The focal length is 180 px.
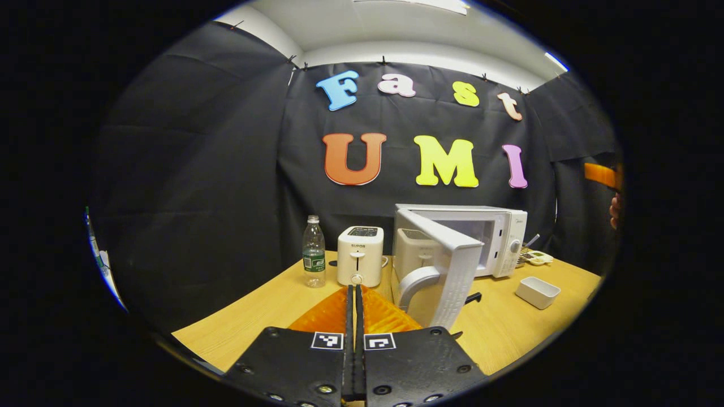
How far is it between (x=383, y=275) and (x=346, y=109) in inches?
35.08

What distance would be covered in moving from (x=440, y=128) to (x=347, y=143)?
1.634 ft

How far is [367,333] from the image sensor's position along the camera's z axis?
7.3 cm

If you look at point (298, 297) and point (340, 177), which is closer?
point (298, 297)

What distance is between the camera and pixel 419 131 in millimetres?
802

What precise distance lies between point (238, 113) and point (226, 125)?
0.092 metres

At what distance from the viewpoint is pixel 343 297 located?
0.118 m

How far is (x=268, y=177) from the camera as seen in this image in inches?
30.01

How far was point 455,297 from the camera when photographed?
0.116 meters

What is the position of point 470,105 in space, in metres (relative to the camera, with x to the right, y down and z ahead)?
(0.668, -0.691, 0.765)

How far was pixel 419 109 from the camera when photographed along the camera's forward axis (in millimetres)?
802

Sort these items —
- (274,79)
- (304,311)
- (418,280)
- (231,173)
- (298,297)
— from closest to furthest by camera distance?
(418,280), (304,311), (298,297), (231,173), (274,79)

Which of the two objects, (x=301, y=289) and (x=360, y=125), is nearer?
(x=301, y=289)

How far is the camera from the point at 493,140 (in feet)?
2.425

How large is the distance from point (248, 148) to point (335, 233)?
0.596 meters

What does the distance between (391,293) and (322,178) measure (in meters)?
0.633

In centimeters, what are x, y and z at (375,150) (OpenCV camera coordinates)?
(8.0, -30.7, 81.7)

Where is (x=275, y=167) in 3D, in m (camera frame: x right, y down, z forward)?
(-0.406, -0.218, 0.798)

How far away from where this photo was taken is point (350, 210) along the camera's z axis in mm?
820

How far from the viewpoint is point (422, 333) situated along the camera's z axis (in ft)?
0.207

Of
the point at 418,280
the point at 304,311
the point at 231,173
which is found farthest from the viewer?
the point at 231,173

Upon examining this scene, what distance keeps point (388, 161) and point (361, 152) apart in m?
0.138

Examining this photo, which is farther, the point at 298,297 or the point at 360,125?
the point at 360,125
